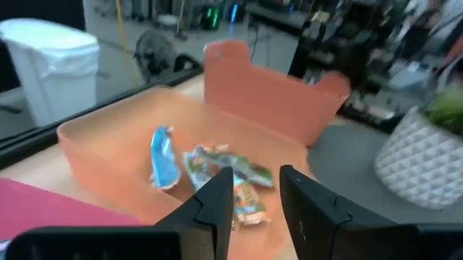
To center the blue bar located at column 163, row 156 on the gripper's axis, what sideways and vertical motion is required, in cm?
In gripper coordinates, pointing the fingers straight at the blue bar located at column 163, row 156 calls for a shift of 10cm left and 8cm down.
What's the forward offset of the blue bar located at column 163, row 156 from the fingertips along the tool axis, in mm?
182mm forward.
